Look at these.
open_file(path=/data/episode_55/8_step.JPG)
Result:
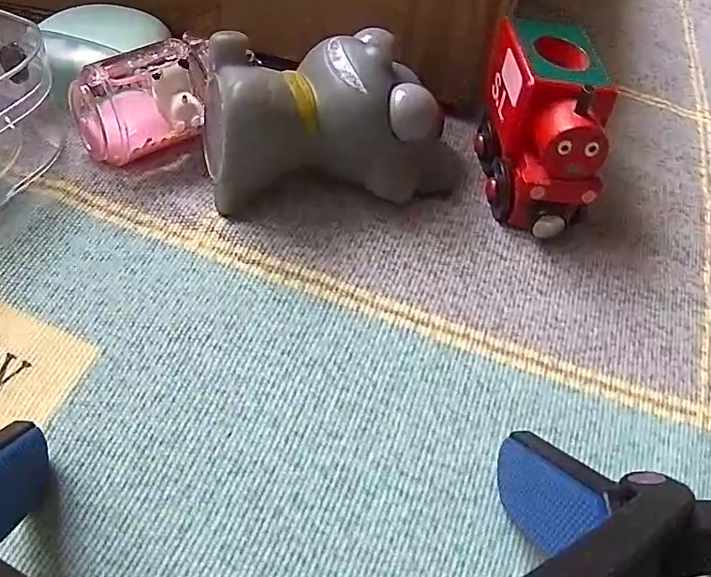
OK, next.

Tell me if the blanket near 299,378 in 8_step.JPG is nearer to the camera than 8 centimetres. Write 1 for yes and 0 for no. 0
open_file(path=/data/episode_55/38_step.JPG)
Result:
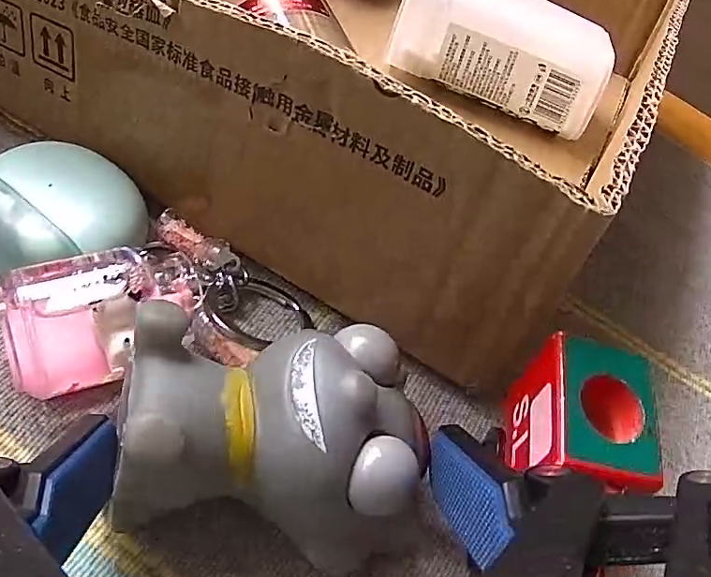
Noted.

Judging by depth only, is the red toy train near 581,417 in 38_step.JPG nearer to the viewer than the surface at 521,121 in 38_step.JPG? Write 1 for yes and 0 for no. 1
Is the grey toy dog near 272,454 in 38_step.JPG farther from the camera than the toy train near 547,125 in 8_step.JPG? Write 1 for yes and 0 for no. 0
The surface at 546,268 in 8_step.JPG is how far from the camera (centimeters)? 20.3 centimetres.
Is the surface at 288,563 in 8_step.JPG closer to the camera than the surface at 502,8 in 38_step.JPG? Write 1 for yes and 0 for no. 1
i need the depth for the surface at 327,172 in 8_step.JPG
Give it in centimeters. 20.2 centimetres.
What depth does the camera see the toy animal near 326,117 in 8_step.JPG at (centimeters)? 18.9 centimetres.
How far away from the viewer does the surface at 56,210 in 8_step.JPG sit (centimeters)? 19.5 centimetres.
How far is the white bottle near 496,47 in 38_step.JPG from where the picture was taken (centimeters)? 24.6 centimetres.
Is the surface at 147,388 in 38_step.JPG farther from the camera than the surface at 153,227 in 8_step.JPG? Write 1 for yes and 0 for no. 0
